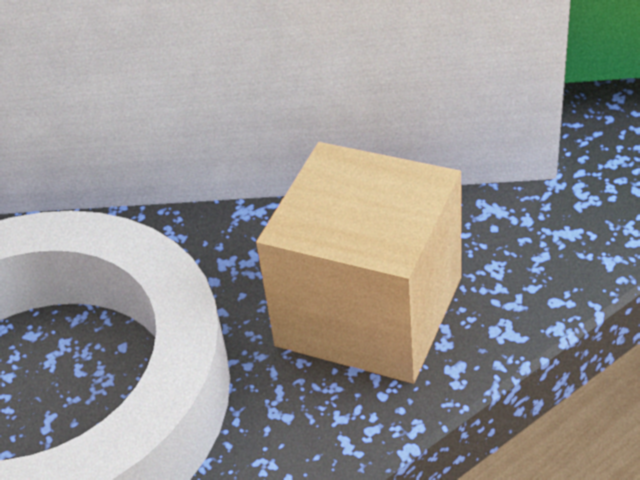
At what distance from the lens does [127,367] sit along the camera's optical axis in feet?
1.15

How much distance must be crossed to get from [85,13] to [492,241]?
144 mm

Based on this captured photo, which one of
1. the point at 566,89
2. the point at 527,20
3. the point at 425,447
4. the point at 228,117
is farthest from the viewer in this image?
the point at 566,89

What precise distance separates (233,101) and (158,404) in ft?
0.35

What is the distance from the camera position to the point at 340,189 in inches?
13.04

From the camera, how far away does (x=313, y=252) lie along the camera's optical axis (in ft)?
1.03

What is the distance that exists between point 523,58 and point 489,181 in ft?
0.17

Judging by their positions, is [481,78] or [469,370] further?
[481,78]

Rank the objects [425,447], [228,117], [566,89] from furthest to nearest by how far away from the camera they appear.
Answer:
[566,89], [228,117], [425,447]

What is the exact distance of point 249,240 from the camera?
0.38m

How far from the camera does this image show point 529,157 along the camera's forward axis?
0.39 meters

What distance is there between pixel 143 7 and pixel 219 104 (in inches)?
1.63

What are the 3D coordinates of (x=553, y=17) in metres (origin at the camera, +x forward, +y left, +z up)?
(0.347, -0.069, 0.066)

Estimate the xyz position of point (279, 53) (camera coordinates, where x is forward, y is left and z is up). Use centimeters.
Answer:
(35.6, 1.2, 5.7)

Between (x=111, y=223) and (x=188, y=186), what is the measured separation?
0.139 feet

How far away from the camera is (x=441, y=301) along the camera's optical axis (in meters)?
0.35

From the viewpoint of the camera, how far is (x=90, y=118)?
374 mm

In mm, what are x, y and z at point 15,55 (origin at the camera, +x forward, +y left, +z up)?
(356, 93, 56)

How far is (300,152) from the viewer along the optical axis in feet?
1.26

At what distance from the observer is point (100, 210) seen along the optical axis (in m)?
0.40

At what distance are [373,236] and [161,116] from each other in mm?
94
